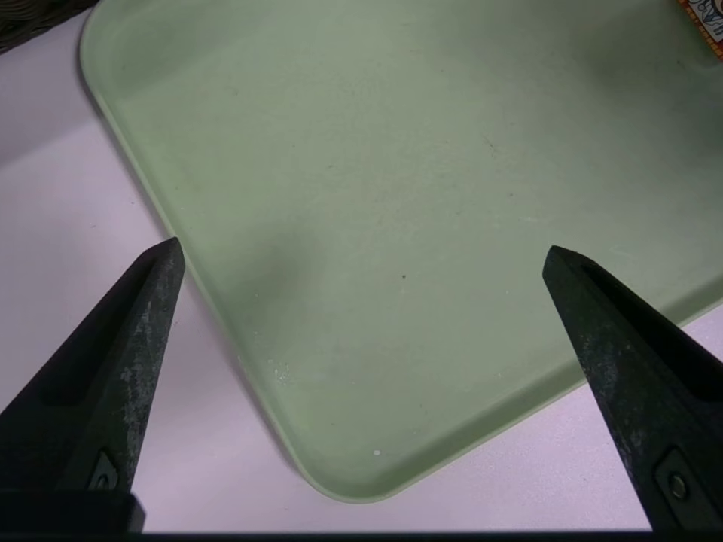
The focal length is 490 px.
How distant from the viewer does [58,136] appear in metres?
0.225

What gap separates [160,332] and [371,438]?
0.527 feet

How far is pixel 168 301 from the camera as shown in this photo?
11.1 cm

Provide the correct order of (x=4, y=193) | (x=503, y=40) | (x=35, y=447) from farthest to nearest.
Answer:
(x=503, y=40) → (x=4, y=193) → (x=35, y=447)

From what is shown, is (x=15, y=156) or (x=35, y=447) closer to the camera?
(x=35, y=447)

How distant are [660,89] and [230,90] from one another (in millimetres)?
221

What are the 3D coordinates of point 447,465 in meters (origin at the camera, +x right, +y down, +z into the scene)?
(0.043, 0.098, 0.246)

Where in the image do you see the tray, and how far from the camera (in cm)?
(371, 301), 24.1 cm

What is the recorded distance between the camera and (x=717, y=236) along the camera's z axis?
266 mm

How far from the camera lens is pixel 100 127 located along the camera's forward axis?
8.97 inches

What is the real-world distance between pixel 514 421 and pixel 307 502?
11.0 centimetres

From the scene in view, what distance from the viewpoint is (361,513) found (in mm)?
240

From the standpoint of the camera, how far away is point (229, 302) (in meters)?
0.232

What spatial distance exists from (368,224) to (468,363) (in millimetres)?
85

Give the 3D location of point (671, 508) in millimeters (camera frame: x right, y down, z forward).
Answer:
(51, 39, 83)

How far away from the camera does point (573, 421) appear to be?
255mm

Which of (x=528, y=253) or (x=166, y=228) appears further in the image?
(x=528, y=253)

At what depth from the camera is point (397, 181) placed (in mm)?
244
